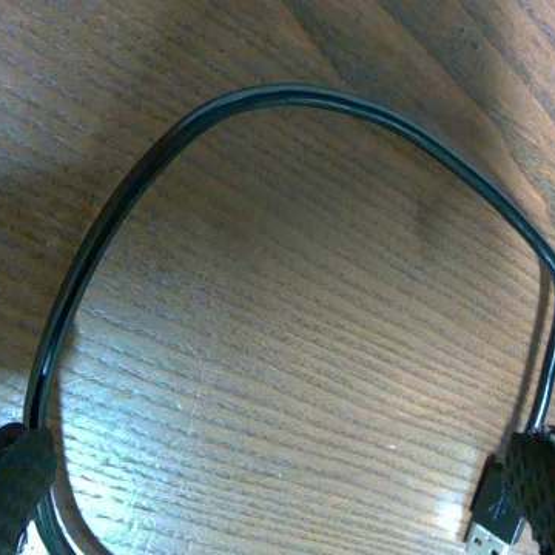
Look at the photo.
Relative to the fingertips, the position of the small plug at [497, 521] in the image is lower.
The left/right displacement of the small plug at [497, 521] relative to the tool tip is 7.2cm to the right.
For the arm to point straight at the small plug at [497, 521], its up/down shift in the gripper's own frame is 7.3cm down.
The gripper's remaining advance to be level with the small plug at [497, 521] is 4.2cm.
